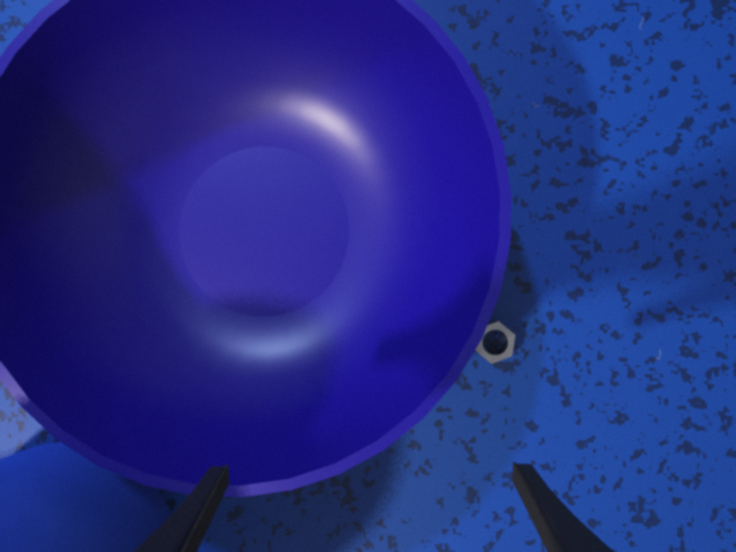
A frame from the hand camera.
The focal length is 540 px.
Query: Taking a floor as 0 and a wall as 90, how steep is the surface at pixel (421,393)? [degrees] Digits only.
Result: 76
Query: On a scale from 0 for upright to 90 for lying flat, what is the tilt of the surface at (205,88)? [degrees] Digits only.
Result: 48
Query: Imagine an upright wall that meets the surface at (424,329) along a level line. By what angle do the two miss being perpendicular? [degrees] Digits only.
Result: 55
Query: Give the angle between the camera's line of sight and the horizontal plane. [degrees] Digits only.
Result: 88
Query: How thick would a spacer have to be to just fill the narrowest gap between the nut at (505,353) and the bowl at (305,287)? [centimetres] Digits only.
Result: 2.5
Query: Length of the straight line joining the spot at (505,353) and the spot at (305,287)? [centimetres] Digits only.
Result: 7.3
